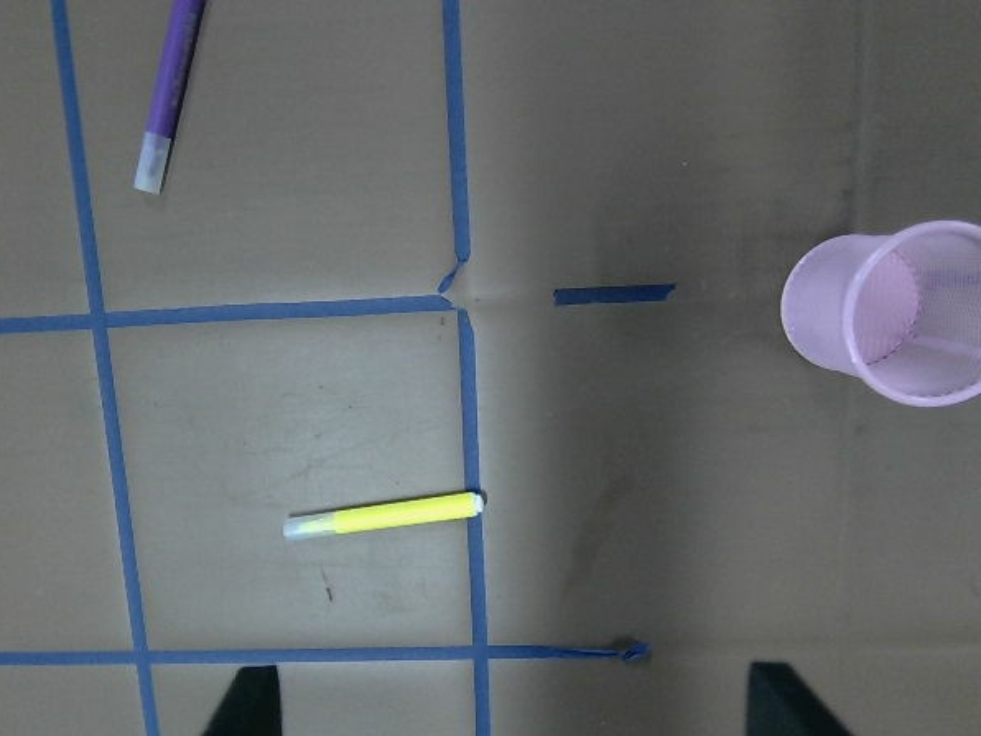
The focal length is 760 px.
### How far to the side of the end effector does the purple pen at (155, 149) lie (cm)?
20.0 cm left.

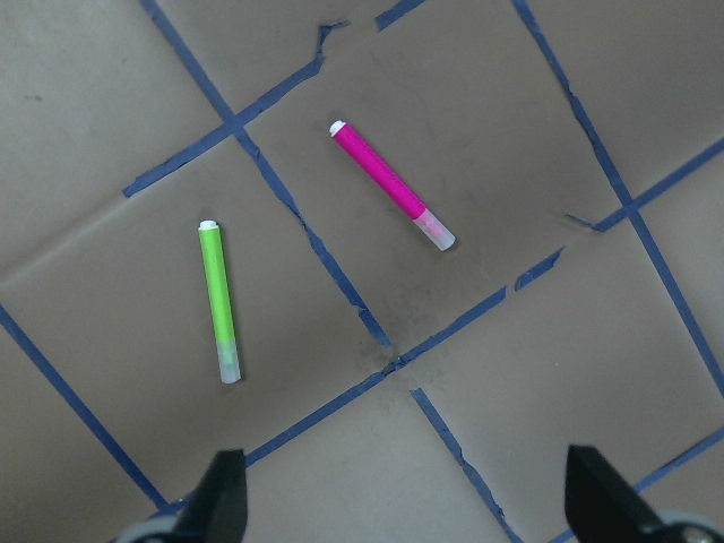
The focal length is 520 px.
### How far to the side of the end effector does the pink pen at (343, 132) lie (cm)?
2.9 cm left.

